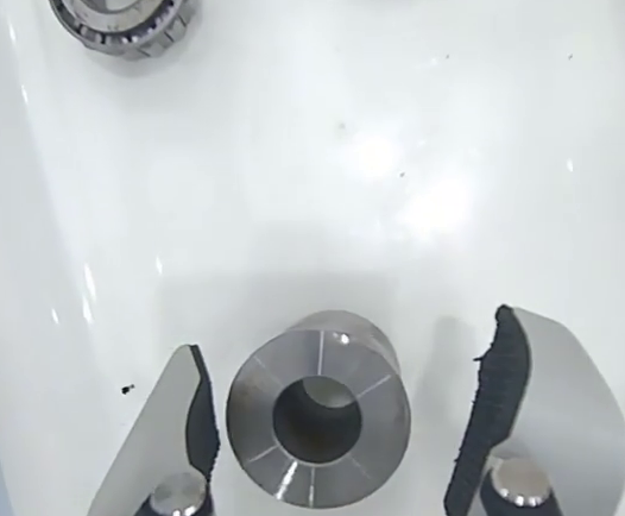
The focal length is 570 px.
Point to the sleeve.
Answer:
(315,426)

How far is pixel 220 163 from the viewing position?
0.164 meters

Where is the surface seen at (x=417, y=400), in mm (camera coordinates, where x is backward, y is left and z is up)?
(-156, -29, -40)

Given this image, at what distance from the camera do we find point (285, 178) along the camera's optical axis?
16.1 centimetres

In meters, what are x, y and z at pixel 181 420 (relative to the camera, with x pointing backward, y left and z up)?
(-0.099, 0.024, -0.029)

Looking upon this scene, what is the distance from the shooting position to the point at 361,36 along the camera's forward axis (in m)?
0.159

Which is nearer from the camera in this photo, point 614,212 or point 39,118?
point 614,212

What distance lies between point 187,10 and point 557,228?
11.2cm

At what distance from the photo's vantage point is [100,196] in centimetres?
16.8

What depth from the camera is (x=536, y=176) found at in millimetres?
153

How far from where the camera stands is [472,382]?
15.4 centimetres

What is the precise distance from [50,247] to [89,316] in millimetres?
23

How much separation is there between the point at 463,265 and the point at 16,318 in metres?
0.132

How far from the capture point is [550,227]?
15.2 cm

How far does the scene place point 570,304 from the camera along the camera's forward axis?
15.1 cm

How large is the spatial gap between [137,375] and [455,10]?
5.26 inches
